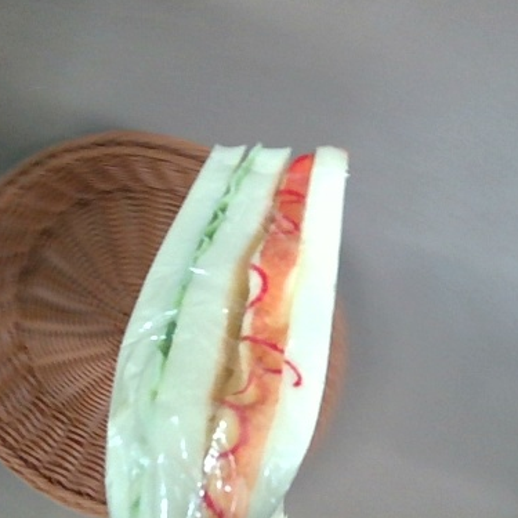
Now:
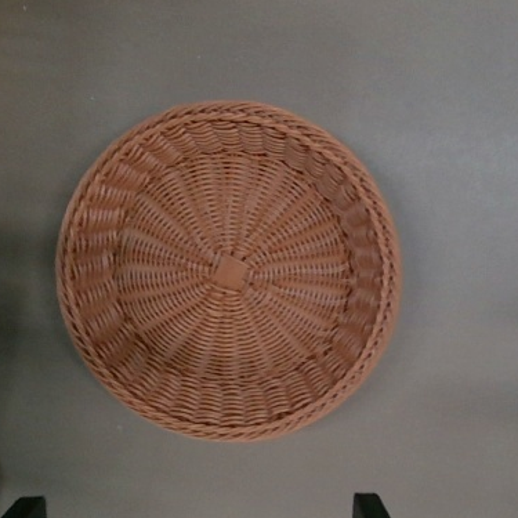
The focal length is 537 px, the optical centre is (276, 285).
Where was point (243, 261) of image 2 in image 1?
hidden
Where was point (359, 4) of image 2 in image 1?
[373, 61]
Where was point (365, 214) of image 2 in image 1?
hidden
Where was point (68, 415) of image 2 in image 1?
out of view
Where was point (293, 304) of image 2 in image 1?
hidden
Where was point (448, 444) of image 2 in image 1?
out of view
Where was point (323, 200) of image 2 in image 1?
hidden
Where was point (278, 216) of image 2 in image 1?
hidden
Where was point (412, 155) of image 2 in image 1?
[390, 248]
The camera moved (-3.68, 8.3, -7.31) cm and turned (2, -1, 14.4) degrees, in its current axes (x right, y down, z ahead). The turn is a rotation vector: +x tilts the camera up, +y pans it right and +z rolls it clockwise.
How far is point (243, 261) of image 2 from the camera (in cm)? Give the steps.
Same point in image 1: hidden, so can't triangulate
Estimated depth ≈ 49.7 cm
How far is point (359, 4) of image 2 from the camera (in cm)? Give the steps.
Same point in image 1: (373, 61)
Lens distortion: small
With the camera's turn undone = (373, 61) rotated by (-2, 1, -14.4) degrees = (325, 64)
Parallax in y = 64 - 4 = 60 px
Pixels from centre = 64 - 285 = -221 px
Depth = (focal length · move down - pixels from centre · move ahead) / parallax = (537 · 8.3 - (-221) · (-7.31)) / 60 = (4457.1 - 1615.51) / 60 = 2841.59 / 60 = 47.4 cm
